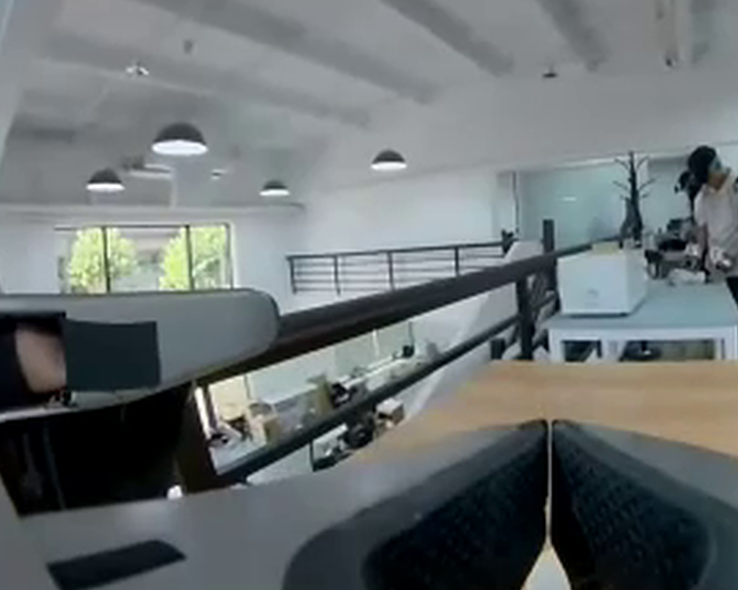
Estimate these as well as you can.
Report the depth value at pixel (311, 67). Give it in centimeters. Number only.
=> 520
Please report the distance between the lens and pixel (275, 50). Give it in centimeters. Number only.
=> 447
Which has the lower depth value, pixel (530, 218) or pixel (270, 185)?
=> pixel (530, 218)
Give me the range from the camera to pixel (629, 275). Give it in centimeters. Number only.
=> 141
Give the depth of pixel (539, 160) relative to the camera. Give it in centimeters. Number only.
=> 546
What's the range from the camera to pixel (544, 187) (centimeters)? Number only.
=> 587
